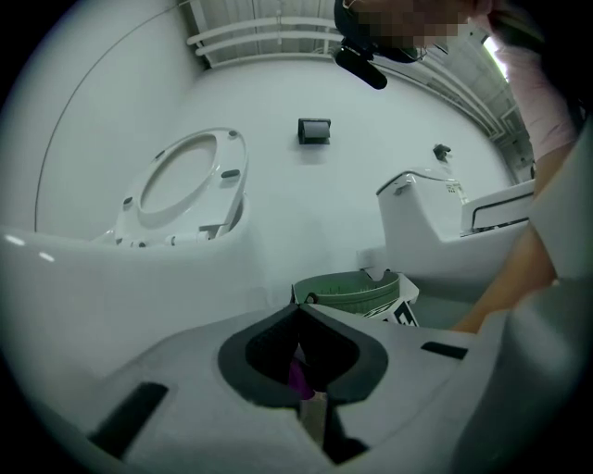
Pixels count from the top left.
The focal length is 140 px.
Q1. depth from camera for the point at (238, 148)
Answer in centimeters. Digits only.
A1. 29.3

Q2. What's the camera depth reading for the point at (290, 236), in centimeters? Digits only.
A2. 63.2

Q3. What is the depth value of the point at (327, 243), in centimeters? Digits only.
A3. 63.4

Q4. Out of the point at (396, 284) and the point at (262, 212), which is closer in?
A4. point at (396, 284)

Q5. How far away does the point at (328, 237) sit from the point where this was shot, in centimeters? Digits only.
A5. 63.8

